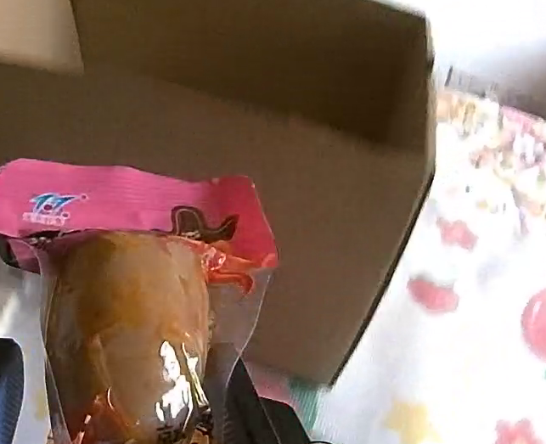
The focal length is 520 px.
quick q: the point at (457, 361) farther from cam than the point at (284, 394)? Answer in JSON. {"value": true}
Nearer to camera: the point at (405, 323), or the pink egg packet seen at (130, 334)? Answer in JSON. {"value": "pink egg packet seen at (130, 334)"}
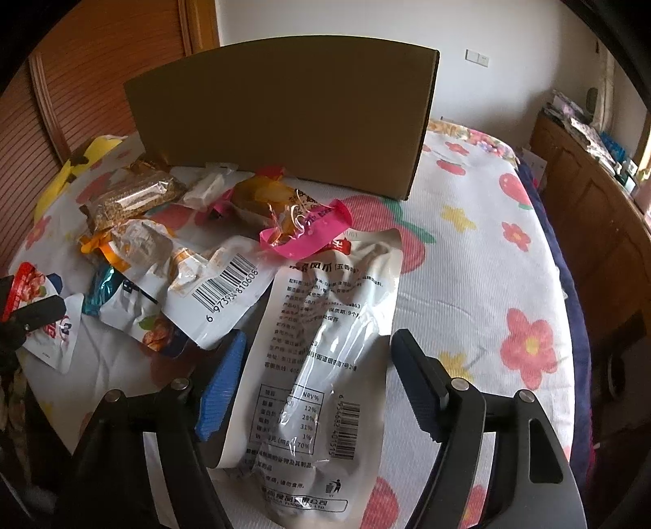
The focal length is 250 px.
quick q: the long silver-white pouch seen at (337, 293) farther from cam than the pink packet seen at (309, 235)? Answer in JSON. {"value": false}
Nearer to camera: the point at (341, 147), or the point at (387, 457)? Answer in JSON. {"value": "point at (387, 457)"}
